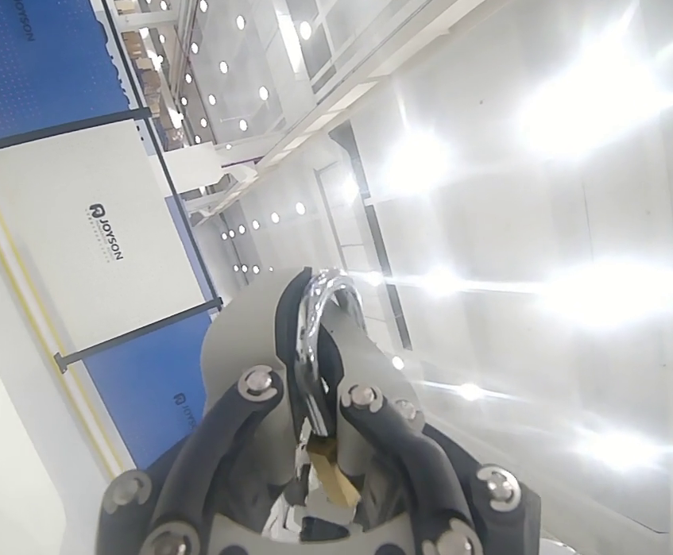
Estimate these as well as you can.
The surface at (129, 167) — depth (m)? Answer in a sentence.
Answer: Seen from the camera, the surface at (129, 167) lies at a depth of 2.66m.
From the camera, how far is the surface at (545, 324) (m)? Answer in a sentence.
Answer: The image puts the surface at (545, 324) at a depth of 4.80m.
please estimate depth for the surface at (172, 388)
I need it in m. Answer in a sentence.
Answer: The estimated depth of the surface at (172, 388) from the camera is 2.86m.
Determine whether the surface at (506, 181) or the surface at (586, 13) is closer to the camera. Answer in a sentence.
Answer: Of the surface at (506, 181) and the surface at (586, 13), the lower depth value goes to the surface at (586, 13).
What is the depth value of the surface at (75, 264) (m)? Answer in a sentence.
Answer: Seen from the camera, the surface at (75, 264) lies at a depth of 2.55m.
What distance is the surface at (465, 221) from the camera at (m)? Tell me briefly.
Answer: The surface at (465, 221) appears at a camera distance of 5.23m.
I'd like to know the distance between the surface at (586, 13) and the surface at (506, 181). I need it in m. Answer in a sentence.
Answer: As the crow flies, the surface at (586, 13) to the surface at (506, 181) is 1.73m.
